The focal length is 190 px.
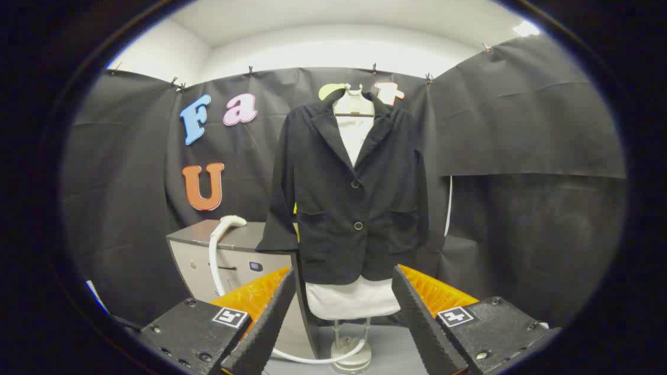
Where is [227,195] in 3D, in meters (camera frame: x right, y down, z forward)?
(-0.571, 0.043, 0.918)

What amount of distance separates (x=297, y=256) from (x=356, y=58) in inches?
50.79

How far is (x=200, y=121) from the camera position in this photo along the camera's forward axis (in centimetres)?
86.9

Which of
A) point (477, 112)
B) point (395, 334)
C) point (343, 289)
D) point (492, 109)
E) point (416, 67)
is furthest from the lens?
point (416, 67)

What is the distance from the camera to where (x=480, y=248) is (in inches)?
28.89

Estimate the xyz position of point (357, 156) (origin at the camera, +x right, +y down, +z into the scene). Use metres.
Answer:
(0.066, -0.101, 0.533)

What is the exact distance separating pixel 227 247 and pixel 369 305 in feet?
1.566

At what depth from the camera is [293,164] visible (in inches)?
20.22

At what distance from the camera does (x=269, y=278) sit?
12.1 centimetres

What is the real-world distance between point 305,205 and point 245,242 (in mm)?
249

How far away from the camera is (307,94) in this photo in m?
0.943

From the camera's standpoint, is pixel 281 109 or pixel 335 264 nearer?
pixel 335 264

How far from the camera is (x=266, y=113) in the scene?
913mm

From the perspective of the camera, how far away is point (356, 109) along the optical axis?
22.03 inches

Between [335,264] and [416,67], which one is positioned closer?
[335,264]

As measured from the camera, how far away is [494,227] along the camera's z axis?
0.642m

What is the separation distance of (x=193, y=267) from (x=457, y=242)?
127.4 cm

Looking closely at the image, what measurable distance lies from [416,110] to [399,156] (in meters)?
0.747

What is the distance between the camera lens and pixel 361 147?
52.1 cm

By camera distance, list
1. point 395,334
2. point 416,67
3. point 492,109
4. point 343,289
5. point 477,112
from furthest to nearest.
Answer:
point 416,67
point 395,334
point 477,112
point 492,109
point 343,289

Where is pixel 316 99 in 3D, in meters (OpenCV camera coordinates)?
(-0.102, -0.559, 0.951)

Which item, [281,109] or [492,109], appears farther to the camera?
[281,109]

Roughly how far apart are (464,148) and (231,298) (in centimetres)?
104.4
